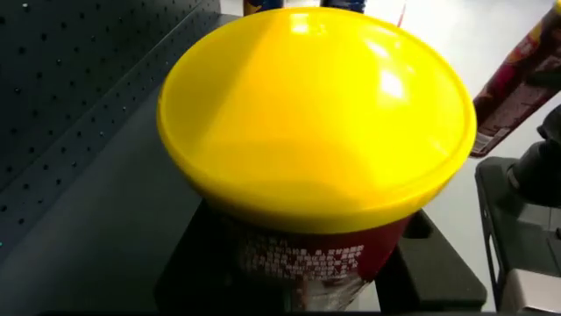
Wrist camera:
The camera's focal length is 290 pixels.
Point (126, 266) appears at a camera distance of 26.4 cm.
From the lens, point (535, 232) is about 42.0 cm away.
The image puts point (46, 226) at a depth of 28.7 cm.
